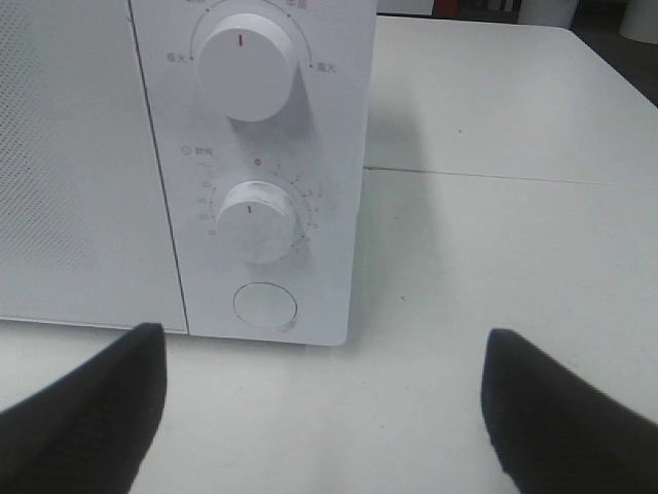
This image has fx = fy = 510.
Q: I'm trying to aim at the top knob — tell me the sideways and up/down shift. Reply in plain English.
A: Roughly 3 cm left and 6 cm up.
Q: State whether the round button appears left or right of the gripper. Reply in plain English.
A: From what I can see, left.
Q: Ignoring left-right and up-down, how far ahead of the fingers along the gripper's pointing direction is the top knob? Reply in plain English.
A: 10 cm along the approach axis.
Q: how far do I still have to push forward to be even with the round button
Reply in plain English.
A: Roughly 15 cm.
